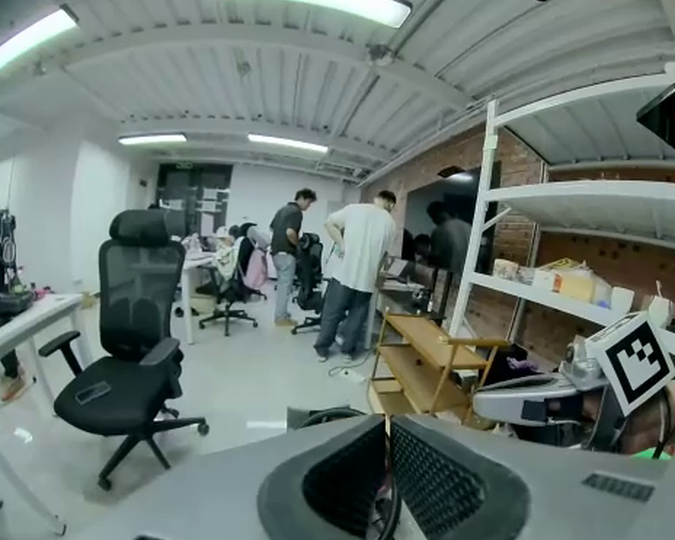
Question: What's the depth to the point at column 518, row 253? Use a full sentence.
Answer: Measured from the camera, the point at column 518, row 253 is 1.293 metres away.

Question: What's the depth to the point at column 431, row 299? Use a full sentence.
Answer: Measured from the camera, the point at column 431, row 299 is 1.659 metres away.

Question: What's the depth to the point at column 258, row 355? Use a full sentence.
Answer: Measured from the camera, the point at column 258, row 355 is 1.980 metres away.

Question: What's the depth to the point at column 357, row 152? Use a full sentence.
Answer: Measured from the camera, the point at column 357, row 152 is 3.836 metres away.

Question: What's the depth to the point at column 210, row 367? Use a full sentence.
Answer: Measured from the camera, the point at column 210, row 367 is 1.697 metres away.

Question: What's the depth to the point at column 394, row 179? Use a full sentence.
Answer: Measured from the camera, the point at column 394, row 179 is 3.641 metres away.

